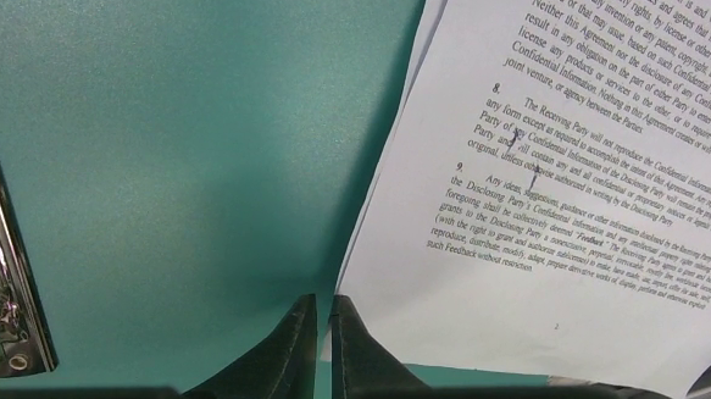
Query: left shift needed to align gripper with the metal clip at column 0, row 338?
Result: Yes
